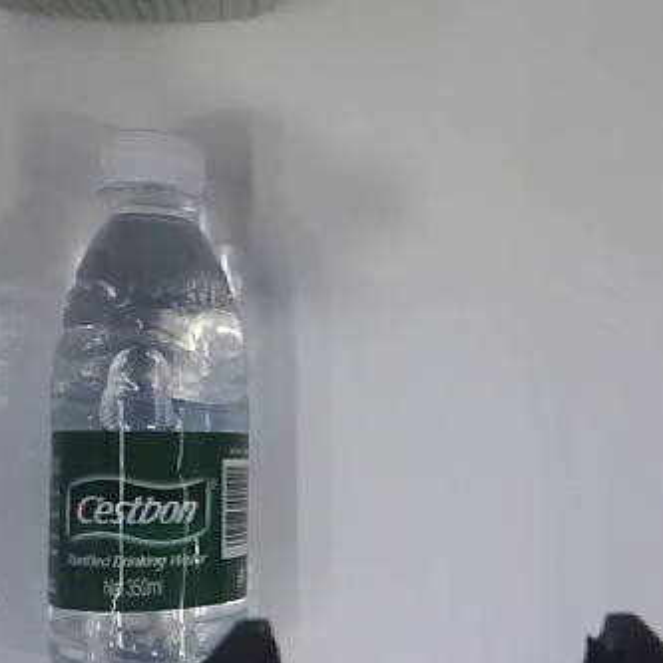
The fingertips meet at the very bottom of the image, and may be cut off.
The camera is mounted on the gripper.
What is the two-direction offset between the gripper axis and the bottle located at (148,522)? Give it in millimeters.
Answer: The gripper should go 82 millimetres to the left and 69 millimetres down.
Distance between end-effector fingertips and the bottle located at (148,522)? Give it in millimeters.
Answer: The bottle located at (148,522) is 190 millimetres away.
